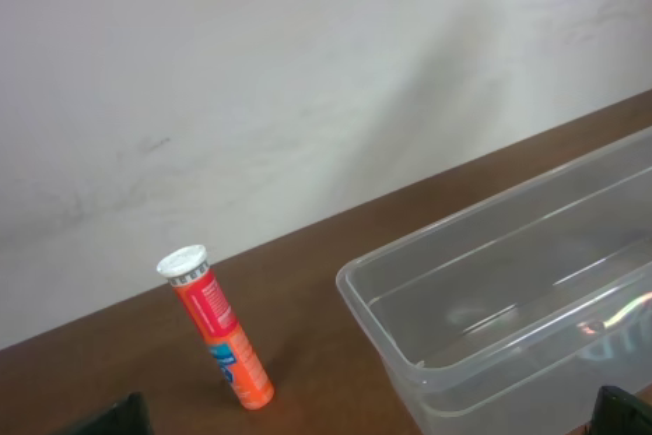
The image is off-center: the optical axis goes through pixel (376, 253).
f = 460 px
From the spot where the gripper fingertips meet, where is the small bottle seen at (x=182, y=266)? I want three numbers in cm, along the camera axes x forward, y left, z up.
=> (19.7, 12.3, 2.5)
